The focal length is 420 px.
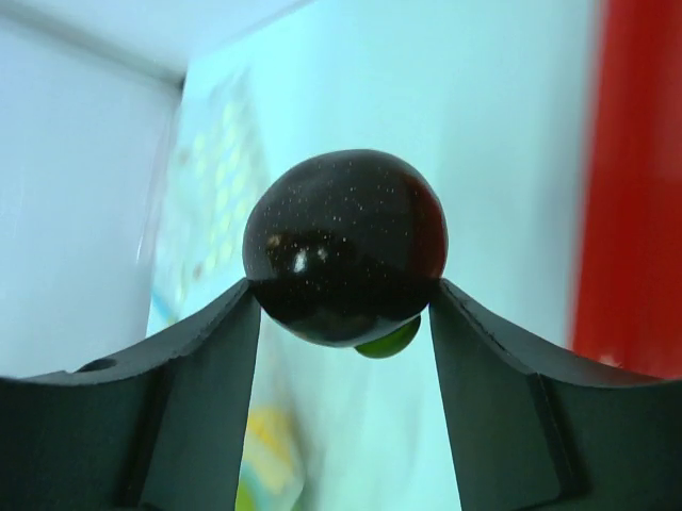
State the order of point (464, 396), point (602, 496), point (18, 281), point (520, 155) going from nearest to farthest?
point (602, 496) < point (464, 396) < point (520, 155) < point (18, 281)

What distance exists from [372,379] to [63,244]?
0.588m

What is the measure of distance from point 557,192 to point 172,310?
0.602m

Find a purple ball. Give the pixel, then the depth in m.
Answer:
(343, 238), 0.115 m

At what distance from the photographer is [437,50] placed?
40.7cm

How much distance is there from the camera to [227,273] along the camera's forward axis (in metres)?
0.587

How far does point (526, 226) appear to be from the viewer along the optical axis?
1.048 feet

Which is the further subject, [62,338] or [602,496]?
[62,338]

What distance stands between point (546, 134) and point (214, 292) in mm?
470

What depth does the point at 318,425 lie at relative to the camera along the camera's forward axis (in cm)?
42.5

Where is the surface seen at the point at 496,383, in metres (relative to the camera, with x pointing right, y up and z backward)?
(0.031, -0.029, -0.083)

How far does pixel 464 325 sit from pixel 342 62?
461 mm

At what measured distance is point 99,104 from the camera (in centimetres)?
71.8

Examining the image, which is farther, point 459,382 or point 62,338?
point 62,338

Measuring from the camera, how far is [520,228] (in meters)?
0.322

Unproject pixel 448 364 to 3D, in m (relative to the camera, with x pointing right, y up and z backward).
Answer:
(0.029, -0.036, -0.118)

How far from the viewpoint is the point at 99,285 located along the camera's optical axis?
72.5cm

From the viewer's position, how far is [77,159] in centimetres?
69.5
